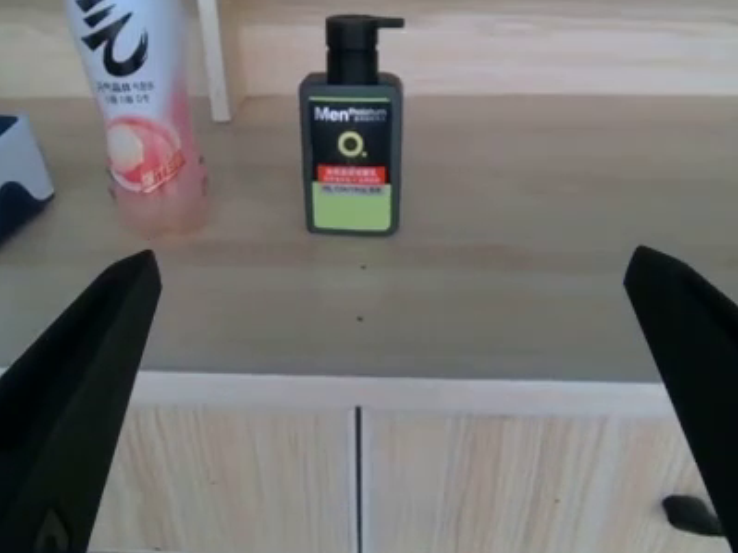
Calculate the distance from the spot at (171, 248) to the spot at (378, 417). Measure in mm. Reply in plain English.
Somewhere around 189 millimetres.
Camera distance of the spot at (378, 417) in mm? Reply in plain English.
About 332 millimetres from the camera.
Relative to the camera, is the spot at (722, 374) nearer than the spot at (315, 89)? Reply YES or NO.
YES
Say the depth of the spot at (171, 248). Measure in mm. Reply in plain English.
Roughly 412 millimetres from the viewpoint.
